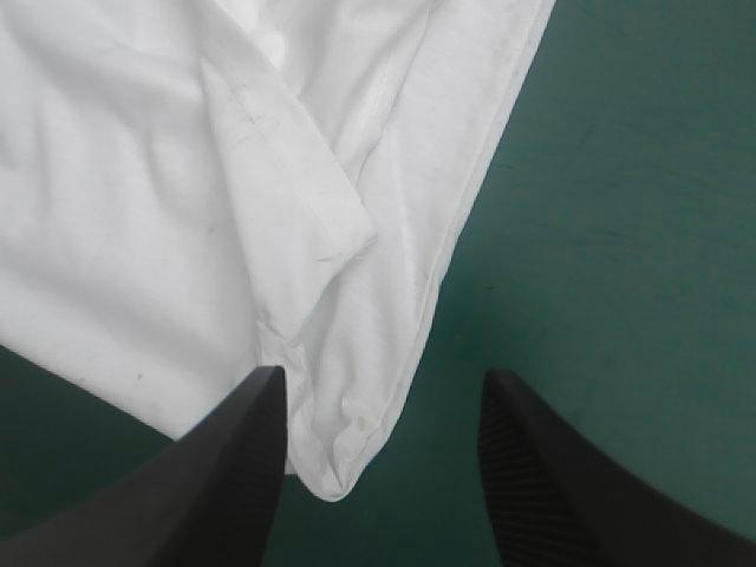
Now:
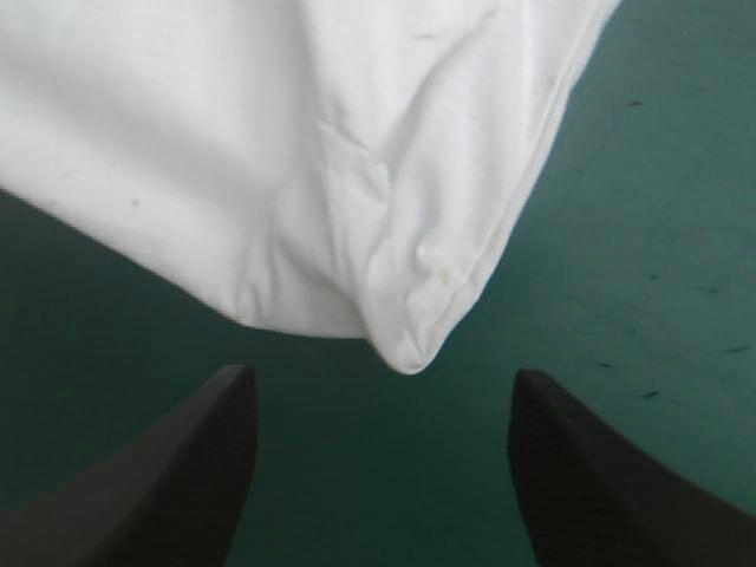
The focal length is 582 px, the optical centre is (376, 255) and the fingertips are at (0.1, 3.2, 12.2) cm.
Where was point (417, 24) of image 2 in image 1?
[317, 251]
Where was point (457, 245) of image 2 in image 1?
[371, 397]
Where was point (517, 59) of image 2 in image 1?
[401, 263]
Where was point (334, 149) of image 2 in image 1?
[265, 339]
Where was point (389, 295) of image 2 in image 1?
[311, 441]
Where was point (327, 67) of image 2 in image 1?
[257, 285]
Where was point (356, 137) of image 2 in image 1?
[277, 331]
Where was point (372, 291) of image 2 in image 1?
[297, 439]
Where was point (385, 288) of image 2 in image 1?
[307, 436]
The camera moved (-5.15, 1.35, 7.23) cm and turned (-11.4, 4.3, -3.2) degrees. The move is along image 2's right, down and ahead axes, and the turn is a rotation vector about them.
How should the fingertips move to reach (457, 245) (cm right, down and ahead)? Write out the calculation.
In image 1: (371, 397)
Lens distortion: small
Corrected for the turn = (371, 397) rotated by (11.4, -4.3, 3.2) degrees = (323, 277)
Disparity in x = 323 - 457 = -134 px
Pixels from centre = 323 - 376 = -53 px
Depth = (focal length × move right - pixels from centre × move ahead) / disparity = (582 × (-5.15) - (-53) × 7.23) / (-134) = (-2997.3 - (-383.19)) / (-134) = -2614.11 / (-134) = 19.5 cm
Right of the camera = (x - centre x) × depth / focal length = (457 - 376) × 19.5 / 582 = 2.7 cm
Down from the camera = (y - centre y) × depth / focal length = (245 - 255) × 19.5 / 582 = -0.3 cm
Offset = (right, down, depth) - fingertips = (2.7, -0.3, 19.5) - (0.1, 3.2, 12.2) = (2.6, -3.5, 7.3) cm
Between the fingers? no
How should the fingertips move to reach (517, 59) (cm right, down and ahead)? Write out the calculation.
In image 1: (401, 263)
Lens distortion: small
Corrected for the turn = (401, 263) rotated by (11.4, -4.3, 3.2) degrees = (360, 146)
Disparity in x = 360 - 517 = -157 px
Pixels from centre = 360 - 376 = -16 px
Depth = (focal length × move right - pixels from centre × move ahead) / disparity = (582 × (-5.15) - (-16) × 7.23) / (-157) = (-2997.3 - (-115.68)) / (-157) = -2881.62 / (-157) = 18.4 cm
Right of the camera = (x - centre x) × depth / focal length = (517 - 376) × 18.4 / 582 = 4.5 cm
Down from the camera = (y - centre y) × depth / focal length = (59 - 255) × 18.4 / 582 = -6.2 cm
Offset = (right, down, depth) - fingertips = (4.5, -6.2, 18.4) - (0.1, 3.2, 12.2) = (4.4, -9.4, 6.2) cm
Between the fingers? no
